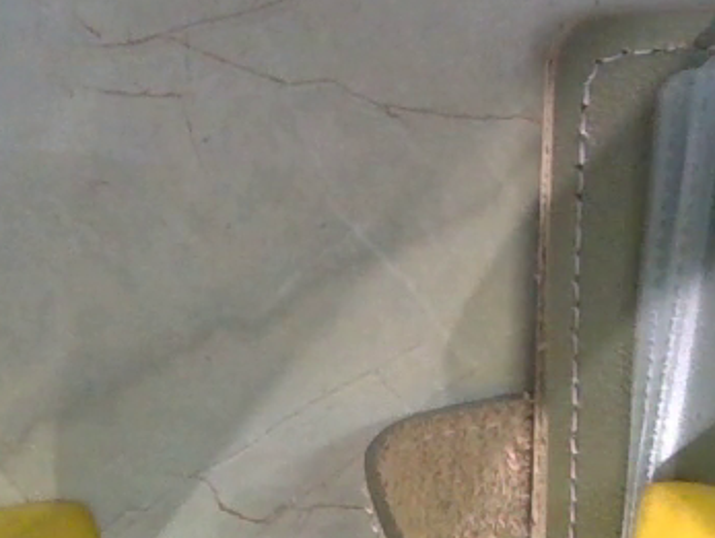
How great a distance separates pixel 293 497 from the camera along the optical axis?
0.093 m

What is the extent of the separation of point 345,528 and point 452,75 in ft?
0.174

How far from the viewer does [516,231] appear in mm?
84

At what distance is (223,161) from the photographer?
0.078 meters

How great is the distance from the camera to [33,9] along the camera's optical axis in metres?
0.070

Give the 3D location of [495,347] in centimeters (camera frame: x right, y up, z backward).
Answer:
(1.5, -0.8, -8.9)

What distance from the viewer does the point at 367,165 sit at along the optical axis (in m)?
0.080

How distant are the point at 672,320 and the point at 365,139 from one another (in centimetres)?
3.6

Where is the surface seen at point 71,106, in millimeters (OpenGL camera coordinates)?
(-27, 15, -74)

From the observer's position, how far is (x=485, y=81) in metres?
0.078

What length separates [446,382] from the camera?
0.090m

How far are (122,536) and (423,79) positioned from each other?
6.0cm

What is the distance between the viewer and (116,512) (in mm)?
91

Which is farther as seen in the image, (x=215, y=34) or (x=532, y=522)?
(x=532, y=522)
